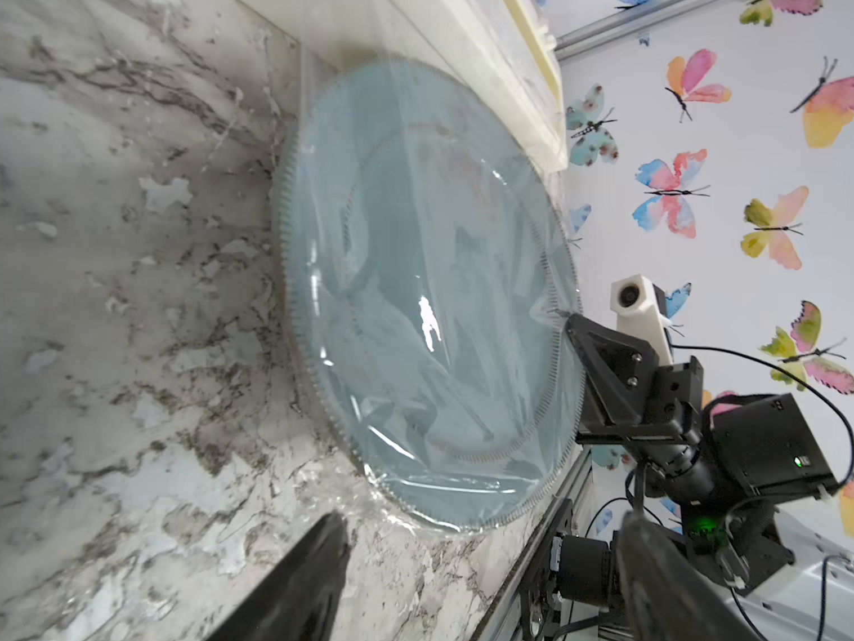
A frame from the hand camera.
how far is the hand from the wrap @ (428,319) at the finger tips ~3.4 inches
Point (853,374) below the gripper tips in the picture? no
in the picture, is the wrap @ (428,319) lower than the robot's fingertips no
